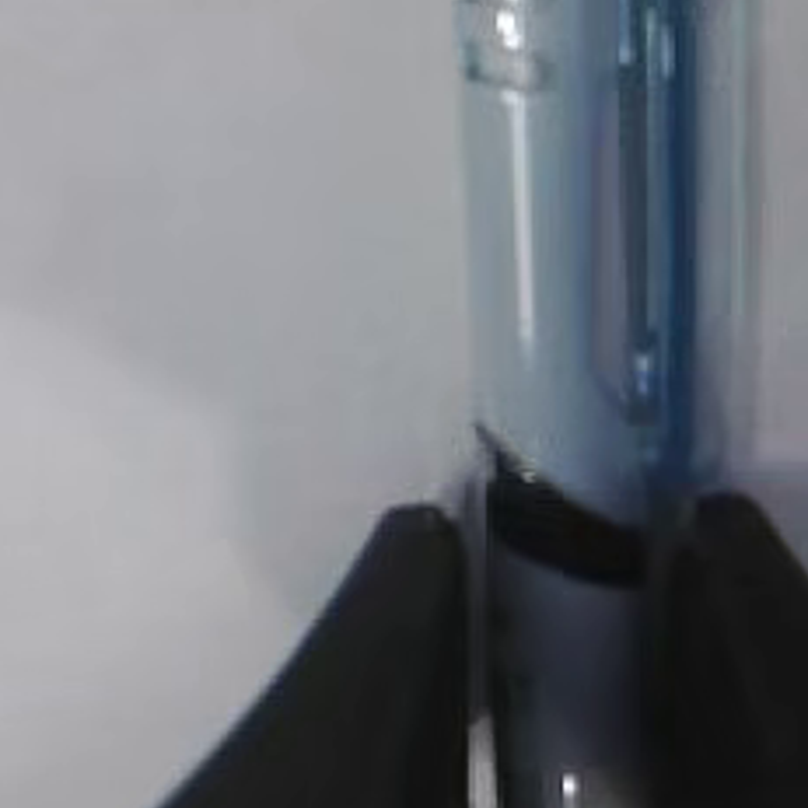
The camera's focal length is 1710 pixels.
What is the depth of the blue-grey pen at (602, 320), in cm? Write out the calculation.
Real span: about 1.5 cm
Edges: (474, 327), (694, 316)
Apparent span = sqrt((694 - 474)^2 + (327 - 316)^2) = 220 px
Distance = focal length * real span / apparent span = 1710 * 1.5 / 220 = 11.7 cm
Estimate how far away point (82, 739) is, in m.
0.130
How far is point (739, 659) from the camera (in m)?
0.093
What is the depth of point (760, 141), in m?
0.115
